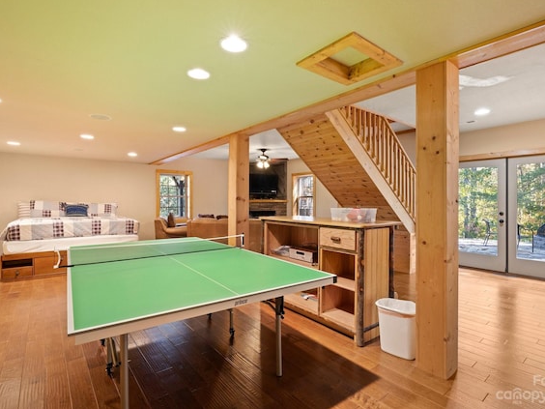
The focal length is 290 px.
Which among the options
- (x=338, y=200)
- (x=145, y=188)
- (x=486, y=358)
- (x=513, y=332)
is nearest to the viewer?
(x=486, y=358)

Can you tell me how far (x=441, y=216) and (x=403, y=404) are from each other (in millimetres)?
1204

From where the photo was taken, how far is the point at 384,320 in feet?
7.92

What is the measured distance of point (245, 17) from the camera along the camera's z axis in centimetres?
157

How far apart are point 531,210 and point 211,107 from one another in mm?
5248

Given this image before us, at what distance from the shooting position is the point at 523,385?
1.96m

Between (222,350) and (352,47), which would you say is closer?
(352,47)

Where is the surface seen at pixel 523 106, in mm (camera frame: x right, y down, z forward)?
(3404, -1324, 3933)

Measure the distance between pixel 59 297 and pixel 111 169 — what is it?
4.48 meters

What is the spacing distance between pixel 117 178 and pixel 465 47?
7.85 m

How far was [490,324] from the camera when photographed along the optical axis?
2.95 m

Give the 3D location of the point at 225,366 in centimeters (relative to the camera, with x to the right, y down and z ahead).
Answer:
(-35, 122, 221)

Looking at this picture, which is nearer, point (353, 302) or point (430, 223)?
point (430, 223)

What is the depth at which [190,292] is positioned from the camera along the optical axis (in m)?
1.50

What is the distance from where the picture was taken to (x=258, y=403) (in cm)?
179

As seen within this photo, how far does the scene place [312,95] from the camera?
275cm

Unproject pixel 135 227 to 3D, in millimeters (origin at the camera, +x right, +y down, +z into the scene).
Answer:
(-2783, 474, 6016)

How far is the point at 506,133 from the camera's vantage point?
4.90 metres

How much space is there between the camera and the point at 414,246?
16.6 feet

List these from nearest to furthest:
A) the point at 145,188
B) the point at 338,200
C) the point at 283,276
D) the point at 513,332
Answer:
the point at 283,276
the point at 513,332
the point at 338,200
the point at 145,188

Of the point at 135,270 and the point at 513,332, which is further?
the point at 513,332

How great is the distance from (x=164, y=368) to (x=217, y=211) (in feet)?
23.4

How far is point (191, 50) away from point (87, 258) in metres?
1.80
